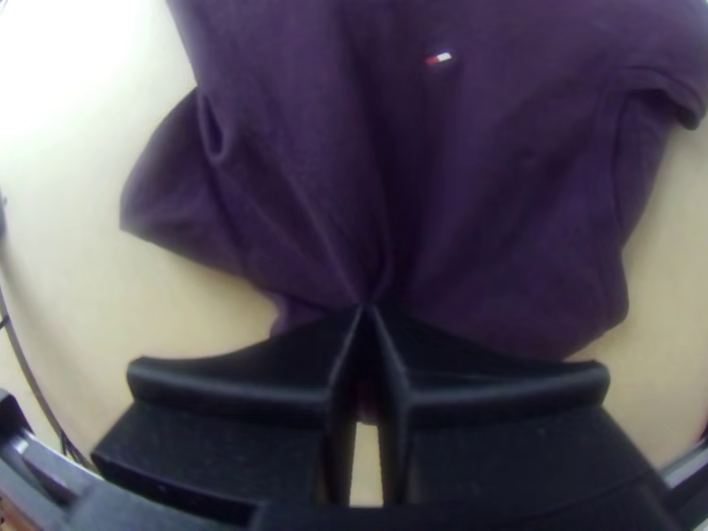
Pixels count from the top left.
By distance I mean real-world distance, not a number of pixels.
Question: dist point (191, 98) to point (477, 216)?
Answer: Straight line: 13.7 cm.

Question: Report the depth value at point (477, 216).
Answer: I'd say 13.0 cm.

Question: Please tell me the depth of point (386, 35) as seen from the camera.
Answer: The camera is 12.1 cm from point (386, 35).

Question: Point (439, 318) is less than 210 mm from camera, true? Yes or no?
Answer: yes

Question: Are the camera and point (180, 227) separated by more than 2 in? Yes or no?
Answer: yes

